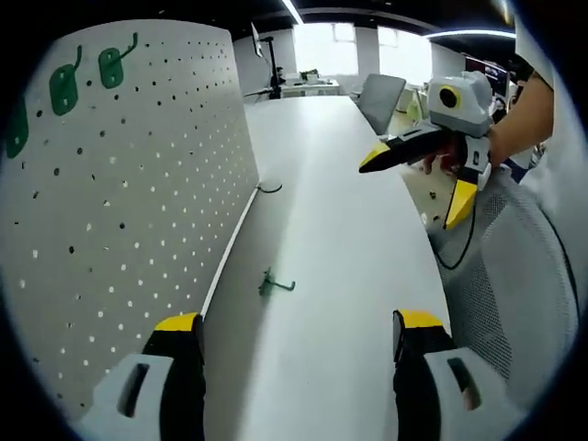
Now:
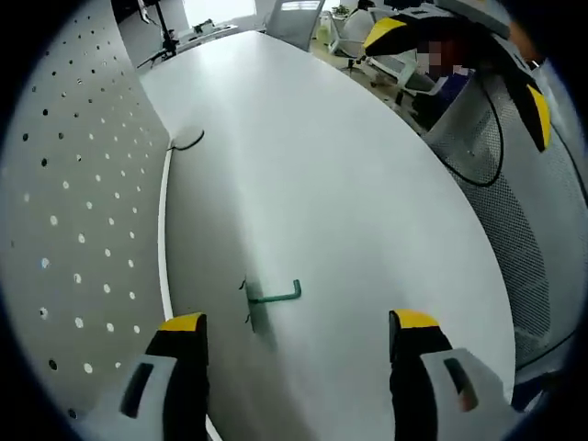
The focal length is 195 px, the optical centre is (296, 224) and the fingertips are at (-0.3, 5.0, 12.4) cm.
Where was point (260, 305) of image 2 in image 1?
[269, 285]
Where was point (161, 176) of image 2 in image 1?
[243, 208]
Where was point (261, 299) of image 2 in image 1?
[271, 282]
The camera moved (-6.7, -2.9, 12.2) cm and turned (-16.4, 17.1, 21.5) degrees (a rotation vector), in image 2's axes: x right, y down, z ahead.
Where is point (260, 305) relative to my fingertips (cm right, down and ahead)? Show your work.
Same point in image 1: (269, 285)
Lens distortion: small
With the camera's turn undone = (269, 285) rotated by (16.4, -17.1, -21.5) degrees = (225, 247)
Parallax in y = 247 - 305 = -58 px
Pixels from centre = 247 - 224 = 23 px
Depth = (focal length * move down - pixels from centre * move ahead) / parallax = (195 * (-2.9) - 23 * 12.2) / (-58) = (-565.5 - 280.6) / (-58) = -846.1 / (-58) = 14.6 cm
Right of the camera ~ -2.9 cm
Down from the camera ~ 6.5 cm
Offset = (right, down, depth) - fingertips = (-2.9, 6.5, 14.6) - (-0.3, 5.0, 12.4) = (-2.6, 1.5, 2.2) cm
Is that point where the fingertips would close? no
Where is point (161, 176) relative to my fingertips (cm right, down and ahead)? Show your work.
Same point in image 1: (243, 208)
Lens distortion: too large to triangulate
Depth by eye ~ 19.5 cm
Right of the camera ~ -16.9 cm
Down from the camera ~ -5.9 cm
Offset = (right, down, depth) - fingertips = (-16.9, -5.9, 19.5) - (-0.3, 5.0, 12.4) = (-16.6, -10.9, 7.1) cm
Is that point where the fingertips would close? no
